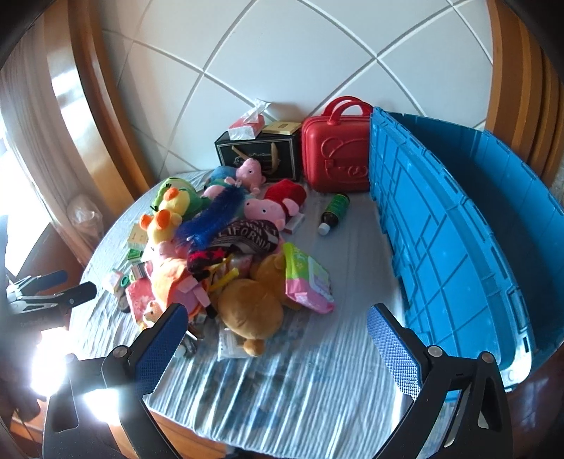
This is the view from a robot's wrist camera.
Question: is the spot at 186,117 closer than 2000 millimeters to the camera
Answer yes or no.
Answer: yes

Question: Please tell me the depth of the spot at 155,261 as seen from the camera. [mm]
Answer: Around 426 millimeters.

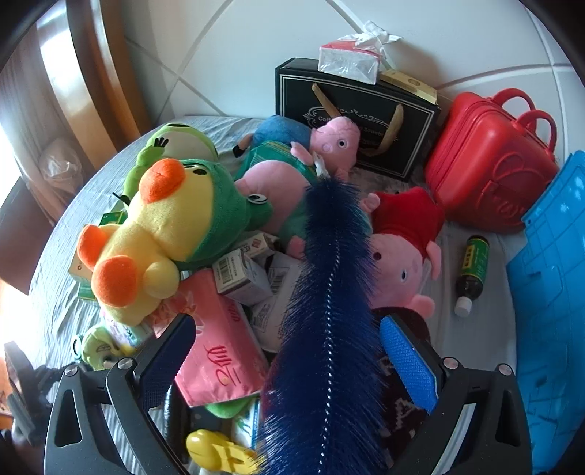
Question: is the spot at 256,384 closer than 340 millimeters to the camera
Answer yes or no.
Answer: yes

Question: Please tell me the depth of the spot at 169,316 as seen from the camera. [mm]
Answer: Around 178 millimeters.

